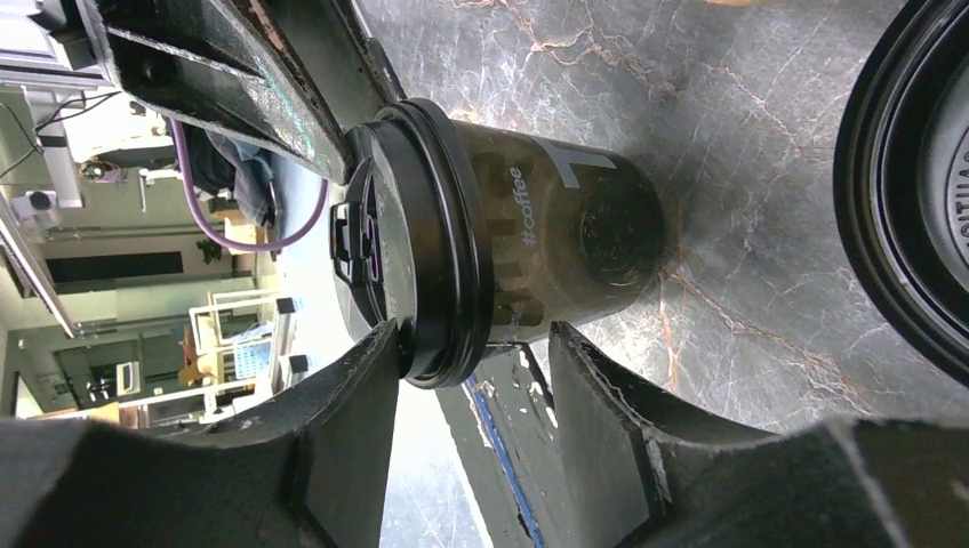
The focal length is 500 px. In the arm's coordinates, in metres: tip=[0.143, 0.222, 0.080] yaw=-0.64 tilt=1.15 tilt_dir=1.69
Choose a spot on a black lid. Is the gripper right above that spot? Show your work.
Black lid: at (408, 240)
Going straight down, the gripper lands at: (619, 305)
Offset right in the picture ≈ 0.012 m, ignoring height (the point only appears left of the landing spot because of the viewpoint)
Offset up in the picture ≈ 0.030 m
Picture right, in the arm's axes = (cos(yaw), sin(yaw)) = (cos(-0.64), sin(-0.64)) = (0.802, -0.597)
Picture up, in the arm's axes = (-sin(yaw), cos(yaw)) = (0.597, 0.802)
Move = offset right × picture right + offset up × picture up = 0.012 × (0.802, -0.597) + 0.030 × (0.597, 0.802) = (0.028, 0.017) m
Goal = tip + move = (0.143, 0.222) + (0.028, 0.017) = (0.171, 0.239) m
Length of the move = √(0.028² + 0.017²) = 0.033 m
Lined up (within 0.02 m)? 0.033 ≥ 0.02, so no
